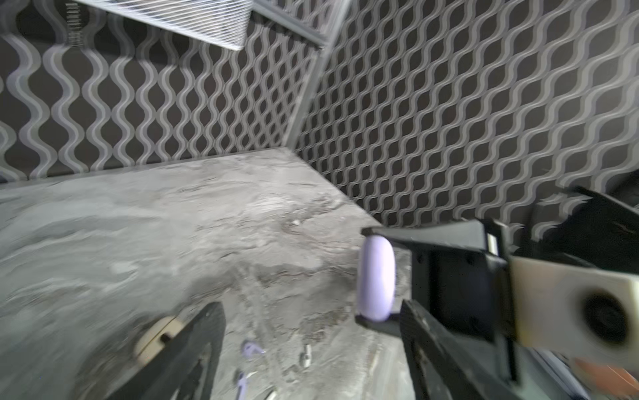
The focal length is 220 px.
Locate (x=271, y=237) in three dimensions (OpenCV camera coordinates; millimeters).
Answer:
(-100, 111, 524)

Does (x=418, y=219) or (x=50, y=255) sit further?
(x=418, y=219)

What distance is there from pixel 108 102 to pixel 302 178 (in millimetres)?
531

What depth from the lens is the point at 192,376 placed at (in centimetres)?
7.9

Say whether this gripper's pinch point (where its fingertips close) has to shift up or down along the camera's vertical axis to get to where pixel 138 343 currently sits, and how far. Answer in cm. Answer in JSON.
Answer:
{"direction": "down", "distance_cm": 12.9}

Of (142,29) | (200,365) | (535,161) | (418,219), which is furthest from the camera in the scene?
(418,219)

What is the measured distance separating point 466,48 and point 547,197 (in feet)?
1.36

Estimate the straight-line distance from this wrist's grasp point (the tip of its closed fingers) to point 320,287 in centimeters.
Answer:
40.8

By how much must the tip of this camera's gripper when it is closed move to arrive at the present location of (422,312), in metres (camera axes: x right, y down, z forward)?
(0.040, -0.008, -0.013)

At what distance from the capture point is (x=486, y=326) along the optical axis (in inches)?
5.65

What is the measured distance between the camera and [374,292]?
0.436 ft

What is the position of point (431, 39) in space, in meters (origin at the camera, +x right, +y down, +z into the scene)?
(0.338, -0.394, 0.639)

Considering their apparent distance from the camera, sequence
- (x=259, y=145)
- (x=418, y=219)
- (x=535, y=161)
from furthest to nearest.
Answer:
(x=259, y=145)
(x=418, y=219)
(x=535, y=161)

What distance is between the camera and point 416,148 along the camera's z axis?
71.8 centimetres

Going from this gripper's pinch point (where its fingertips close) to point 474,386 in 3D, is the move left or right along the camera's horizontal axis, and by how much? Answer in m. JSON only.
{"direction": "right", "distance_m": 0.041}

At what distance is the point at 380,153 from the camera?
2.594ft

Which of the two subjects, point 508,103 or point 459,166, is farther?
point 459,166

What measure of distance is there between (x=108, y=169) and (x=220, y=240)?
0.975 feet

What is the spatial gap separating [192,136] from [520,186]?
0.90 m

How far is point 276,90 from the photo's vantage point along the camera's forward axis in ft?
2.55

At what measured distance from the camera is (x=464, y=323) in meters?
0.16

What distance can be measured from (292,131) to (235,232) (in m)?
0.58

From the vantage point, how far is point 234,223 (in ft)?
1.67

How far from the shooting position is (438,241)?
151mm

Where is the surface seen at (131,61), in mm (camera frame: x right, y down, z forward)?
(-357, -230, 437)

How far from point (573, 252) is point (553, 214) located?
566mm

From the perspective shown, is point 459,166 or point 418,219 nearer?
point 459,166
